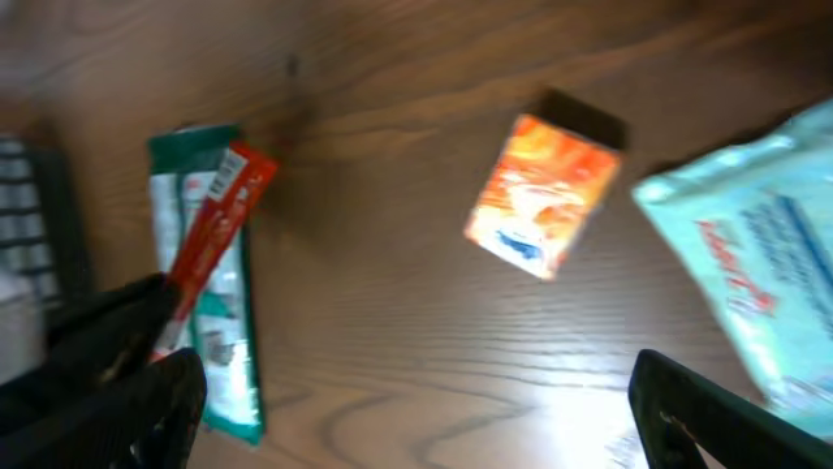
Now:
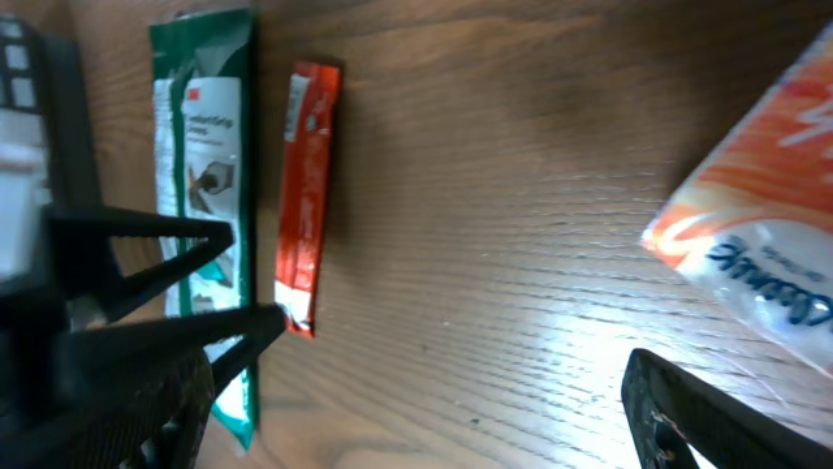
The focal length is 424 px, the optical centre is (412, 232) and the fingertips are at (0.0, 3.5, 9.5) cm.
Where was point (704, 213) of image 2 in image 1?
[484, 217]
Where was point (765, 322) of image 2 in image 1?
[517, 259]
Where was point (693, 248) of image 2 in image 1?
[484, 233]
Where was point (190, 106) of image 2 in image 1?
[190, 192]
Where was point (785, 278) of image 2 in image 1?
[518, 240]
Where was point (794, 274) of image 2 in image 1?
[520, 238]
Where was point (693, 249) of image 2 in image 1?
[484, 234]
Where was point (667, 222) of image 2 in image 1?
[470, 223]
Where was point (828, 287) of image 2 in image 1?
[531, 241]
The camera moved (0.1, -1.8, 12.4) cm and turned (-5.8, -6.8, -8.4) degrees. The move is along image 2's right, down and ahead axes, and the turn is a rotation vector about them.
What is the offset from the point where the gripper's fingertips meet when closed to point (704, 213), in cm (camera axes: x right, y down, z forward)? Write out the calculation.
In image 1: (484, 217)
Lens distortion: small
Corrected for the turn = (484, 217) rotated by (5.8, 6.8, 8.4) degrees = (542, 188)
Shift in x = 542 - 704 = -162 px
Pixels from centre = 542 - 412 = 130 px
Depth = (focal length * move right - pixels from centre * move ahead) / shift = (424 * 0.1 - 130 * 12.4) / (-162) = (42.4 - 1612) / (-162) = -1569.6 / (-162) = 9.7 cm
Right of the camera = (x - centre x) * depth / focal length = (704 - 412) * 9.7 / 424 = 6.7 cm
Down from the camera = (y - centre y) * depth / focal length = (213 - 232) * 9.7 / 424 = -0.4 cm
Offset = (right, down, depth) - fingertips = (6.7, -0.4, 9.7) - (0.0, 3.5, 9.5) = (6.7, -3.9, 0.2) cm
Would the fingertips close on that exact spot? no
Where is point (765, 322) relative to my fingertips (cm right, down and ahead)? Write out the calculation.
In image 1: (517, 259)
Lens distortion: small
Corrected for the turn = (517, 259) rotated by (5.8, 6.8, 8.4) degrees = (570, 236)
Shift in x = 570 - 765 = -195 px
Pixels from centre = 570 - 412 = 158 px
Depth = (focal length * move right - pixels from centre * move ahead) / shift = (424 * 0.1 - 158 * 12.4) / (-195) = (42.4 - 1959.2) / (-195) = -1916.8 / (-195) = 9.8 cm
Right of the camera = (x - centre x) * depth / focal length = (765 - 412) * 9.8 / 424 = 8.2 cm
Down from the camera = (y - centre y) * depth / focal length = (322 - 232) * 9.8 / 424 = 2.1 cm
Offset = (right, down, depth) - fingertips = (8.2, 2.1, 9.8) - (0.0, 3.5, 9.5) = (8.2, -1.4, 0.3) cm
Would the fingertips close on that exact spot? no
